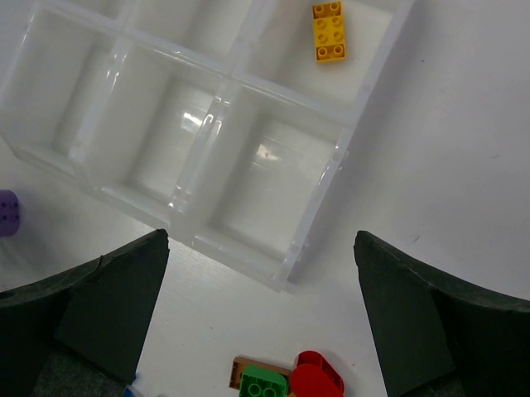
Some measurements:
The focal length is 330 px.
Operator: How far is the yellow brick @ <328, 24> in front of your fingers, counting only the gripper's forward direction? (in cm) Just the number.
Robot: 27.7
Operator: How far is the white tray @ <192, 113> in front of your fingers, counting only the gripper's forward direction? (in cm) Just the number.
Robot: 24.2
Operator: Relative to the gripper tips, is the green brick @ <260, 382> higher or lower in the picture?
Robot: lower
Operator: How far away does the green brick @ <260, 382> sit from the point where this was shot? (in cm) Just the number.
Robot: 33.8
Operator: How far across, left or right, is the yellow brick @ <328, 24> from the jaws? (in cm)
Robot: right by 6.3
